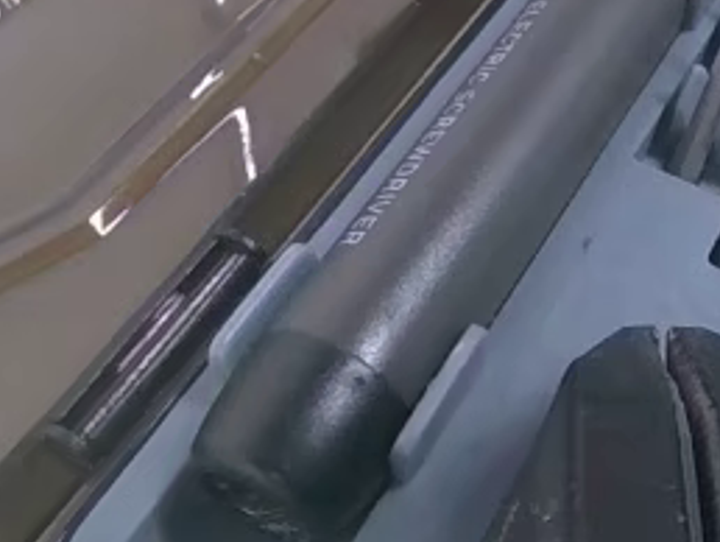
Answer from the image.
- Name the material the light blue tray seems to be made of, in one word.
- Plastic
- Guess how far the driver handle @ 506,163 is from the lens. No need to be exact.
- 0.11m.
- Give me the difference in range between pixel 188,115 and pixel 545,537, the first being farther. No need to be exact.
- 0.08m.
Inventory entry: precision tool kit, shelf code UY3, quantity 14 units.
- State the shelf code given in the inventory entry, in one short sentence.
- The shelf code is UY3.
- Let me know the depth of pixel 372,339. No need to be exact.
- 0.10m.
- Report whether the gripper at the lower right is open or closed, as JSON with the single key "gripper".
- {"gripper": "closed"}
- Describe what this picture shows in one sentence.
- A dark grey electric screwdriver lies in a light blue holder beside a clear edge, with black gripper jaws at the lower right.
